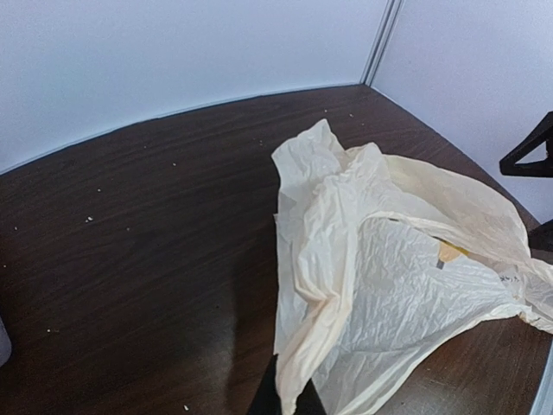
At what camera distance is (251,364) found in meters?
0.233

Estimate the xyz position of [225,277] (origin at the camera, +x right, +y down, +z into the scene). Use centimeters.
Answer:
(-6.0, 6.2, 28.7)

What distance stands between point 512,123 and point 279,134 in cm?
56.1

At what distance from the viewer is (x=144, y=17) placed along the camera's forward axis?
1.114 feet

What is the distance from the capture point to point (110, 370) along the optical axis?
198 mm

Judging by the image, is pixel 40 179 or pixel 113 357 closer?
pixel 113 357

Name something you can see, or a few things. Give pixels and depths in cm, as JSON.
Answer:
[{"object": "bag", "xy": [297, 367], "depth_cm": 7.9}]

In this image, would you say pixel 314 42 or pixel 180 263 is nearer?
pixel 180 263

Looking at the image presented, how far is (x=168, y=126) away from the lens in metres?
0.442

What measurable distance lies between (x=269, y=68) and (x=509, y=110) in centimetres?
57.2

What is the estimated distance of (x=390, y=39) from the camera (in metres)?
0.687

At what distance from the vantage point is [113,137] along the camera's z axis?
40.1 cm

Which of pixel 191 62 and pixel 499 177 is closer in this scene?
pixel 191 62

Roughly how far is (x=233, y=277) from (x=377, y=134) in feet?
1.395

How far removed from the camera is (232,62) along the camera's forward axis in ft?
1.638

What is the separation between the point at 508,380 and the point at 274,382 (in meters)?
0.364

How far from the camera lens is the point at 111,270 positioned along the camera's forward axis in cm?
26.2

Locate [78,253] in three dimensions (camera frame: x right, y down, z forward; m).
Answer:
(-0.225, 0.041, 0.262)
